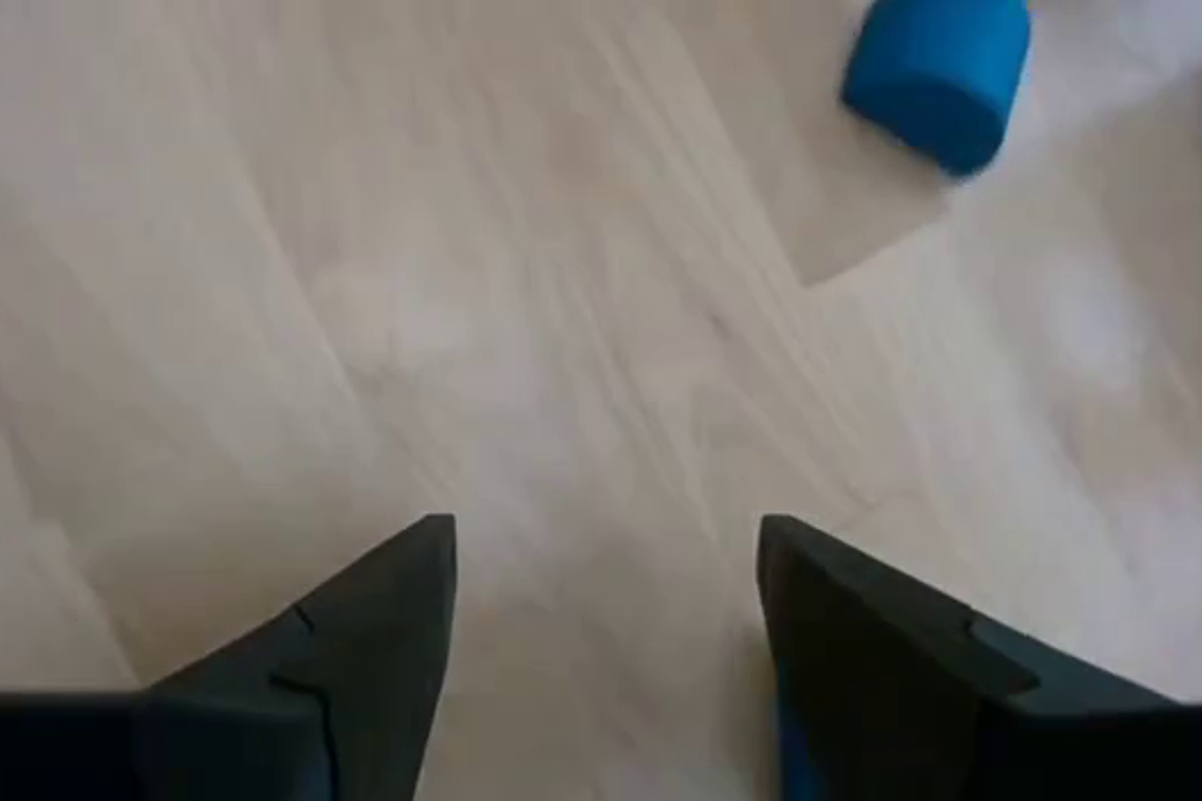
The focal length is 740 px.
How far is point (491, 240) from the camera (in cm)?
13.6
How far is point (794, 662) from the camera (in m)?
0.092
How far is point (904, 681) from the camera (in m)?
0.069
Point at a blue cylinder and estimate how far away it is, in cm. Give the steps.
Location: (936, 65)
Edge pixels: (854, 52), (1013, 94)
Size in pixels = √((1013 − 854)² + (94 − 52)²) = 164 px
Real size ≈ 3.4 cm
Distance = focal length × real size ÷ size in pixels = 740 × 3.4 ÷ 164 = 15.3 cm
